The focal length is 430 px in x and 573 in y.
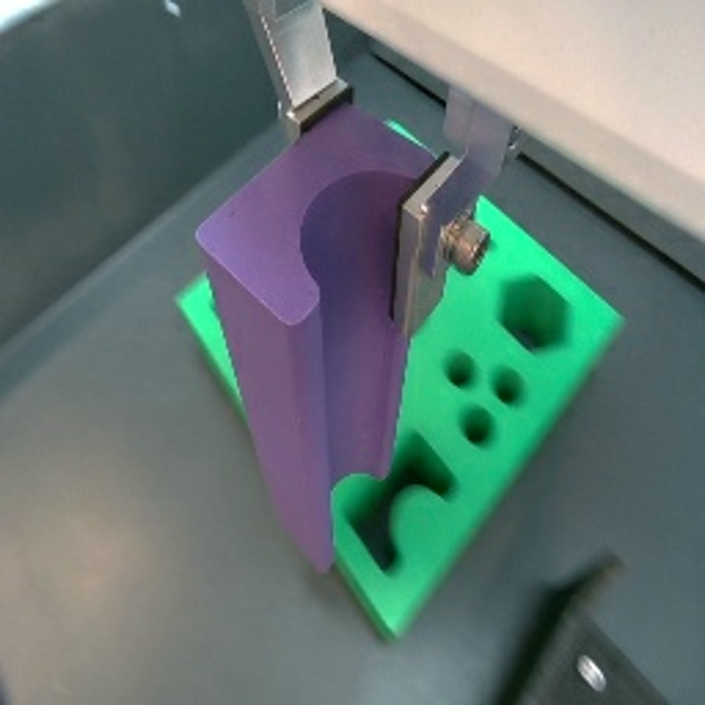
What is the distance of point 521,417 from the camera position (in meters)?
0.28

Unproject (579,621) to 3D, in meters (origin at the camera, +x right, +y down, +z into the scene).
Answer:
(0.119, 0.103, 0.216)

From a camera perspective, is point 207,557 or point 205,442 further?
point 205,442

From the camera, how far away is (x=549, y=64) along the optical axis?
0.07 m

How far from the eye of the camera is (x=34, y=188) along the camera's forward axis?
34.6 cm

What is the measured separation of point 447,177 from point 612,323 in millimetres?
253

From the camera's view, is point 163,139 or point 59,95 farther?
point 163,139

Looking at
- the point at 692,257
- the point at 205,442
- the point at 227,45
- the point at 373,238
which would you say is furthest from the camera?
the point at 227,45

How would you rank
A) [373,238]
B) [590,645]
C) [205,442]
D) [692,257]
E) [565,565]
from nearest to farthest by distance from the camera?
[373,238]
[590,645]
[565,565]
[205,442]
[692,257]

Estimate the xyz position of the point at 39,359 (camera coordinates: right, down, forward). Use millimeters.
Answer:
(-260, 5, 363)

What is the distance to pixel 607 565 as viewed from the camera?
0.22 meters

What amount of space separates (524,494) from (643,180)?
0.891ft

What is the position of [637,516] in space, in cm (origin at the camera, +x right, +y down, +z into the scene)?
(20.3, 8.5, 29.5)

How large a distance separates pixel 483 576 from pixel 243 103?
397 millimetres

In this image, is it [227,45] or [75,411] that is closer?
[75,411]

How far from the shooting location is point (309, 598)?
281mm

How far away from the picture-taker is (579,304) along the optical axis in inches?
12.12

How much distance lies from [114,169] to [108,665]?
0.30 metres

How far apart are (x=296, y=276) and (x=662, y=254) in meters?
0.41

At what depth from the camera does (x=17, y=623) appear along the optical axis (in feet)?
0.92

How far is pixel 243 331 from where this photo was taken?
11.7 cm

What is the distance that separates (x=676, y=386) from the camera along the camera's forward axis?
13.11 inches

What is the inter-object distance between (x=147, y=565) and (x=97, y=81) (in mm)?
293
